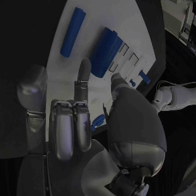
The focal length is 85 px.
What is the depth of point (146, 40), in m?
0.193
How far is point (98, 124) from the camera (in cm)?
34.5
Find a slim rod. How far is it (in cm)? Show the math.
Location: (72, 32)
Endpoints: (63, 56), (81, 9)
Size in pixels = √((81 − 63)² + (56 − 9)²) = 50 px
Real size ≈ 5.1 cm
Distance from the camera = focal length × real size / size in pixels = 85 × 5.1 / 50 = 8.7 cm
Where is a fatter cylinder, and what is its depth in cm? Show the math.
Location: (106, 48)
Endpoints: (94, 47), (113, 58)
Size in pixels = √((113 − 94)² + (58 − 47)²) = 22 px
Real size ≈ 3.1 cm
Distance from the camera = focal length × real size / size in pixels = 85 × 3.1 / 22 = 12.0 cm
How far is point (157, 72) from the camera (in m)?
0.449
